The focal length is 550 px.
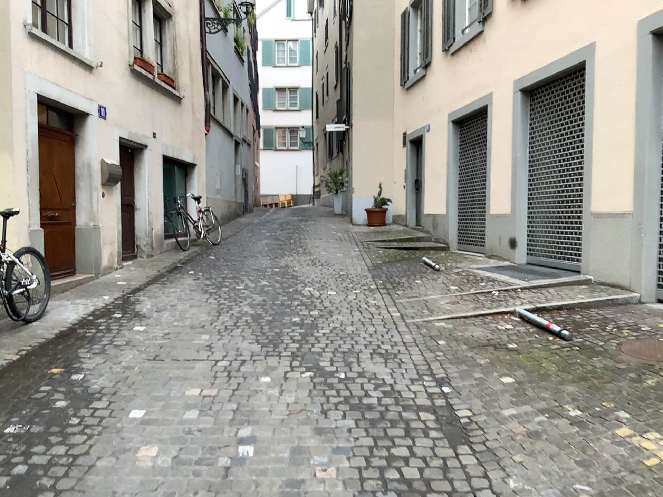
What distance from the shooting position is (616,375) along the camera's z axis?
3.54 m

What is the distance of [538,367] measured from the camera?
379 cm

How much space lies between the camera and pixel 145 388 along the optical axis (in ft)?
11.5

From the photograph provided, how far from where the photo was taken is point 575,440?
9.21 ft

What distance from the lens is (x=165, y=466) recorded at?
261cm

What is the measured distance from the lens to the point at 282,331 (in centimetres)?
482

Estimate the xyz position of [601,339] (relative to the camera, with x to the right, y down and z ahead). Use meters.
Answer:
(2.10, 0.69, 4.23)

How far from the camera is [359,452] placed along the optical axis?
2.78m

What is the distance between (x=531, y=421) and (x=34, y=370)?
3212 millimetres

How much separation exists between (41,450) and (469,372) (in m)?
2.62

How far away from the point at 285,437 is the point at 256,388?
2.25 feet

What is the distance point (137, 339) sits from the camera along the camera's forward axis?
4.56 m

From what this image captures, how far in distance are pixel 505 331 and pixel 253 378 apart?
221cm

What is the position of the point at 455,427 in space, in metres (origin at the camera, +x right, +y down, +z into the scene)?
(0.71, 0.98, 3.04)

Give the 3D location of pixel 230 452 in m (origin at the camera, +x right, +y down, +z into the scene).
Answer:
(-0.47, 1.01, 2.75)

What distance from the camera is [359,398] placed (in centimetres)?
342
